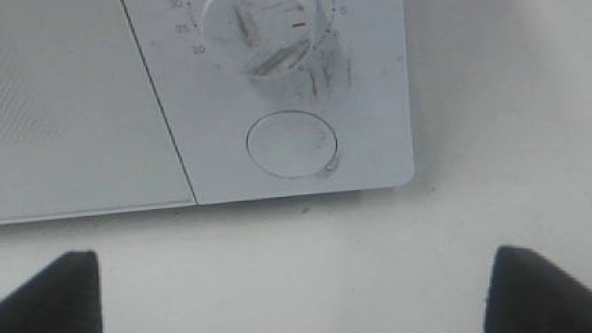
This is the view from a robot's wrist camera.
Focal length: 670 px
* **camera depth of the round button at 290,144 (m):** 0.264
